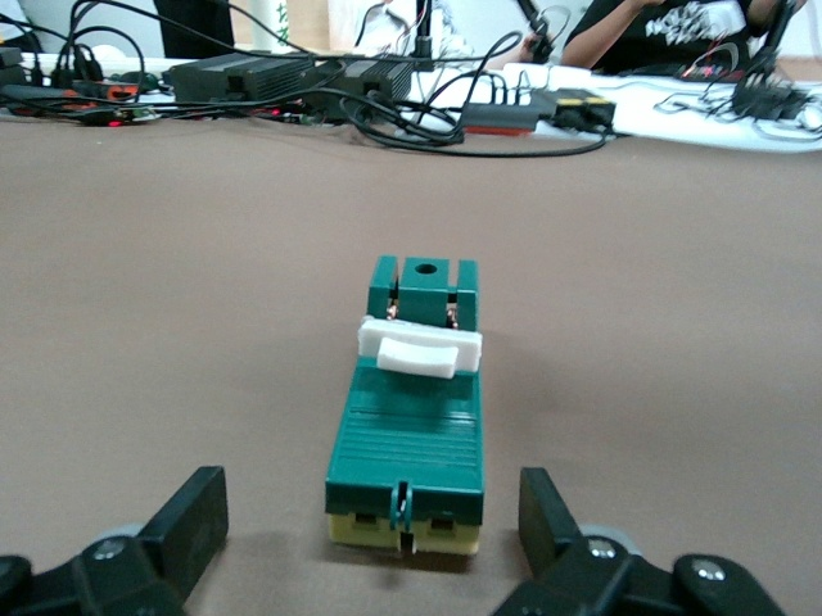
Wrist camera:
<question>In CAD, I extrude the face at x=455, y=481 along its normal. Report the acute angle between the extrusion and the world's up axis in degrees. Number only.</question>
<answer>0</answer>
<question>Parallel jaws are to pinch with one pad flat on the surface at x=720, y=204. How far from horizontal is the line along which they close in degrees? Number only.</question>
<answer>90</answer>
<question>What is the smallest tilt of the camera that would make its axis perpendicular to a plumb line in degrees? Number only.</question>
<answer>32</answer>
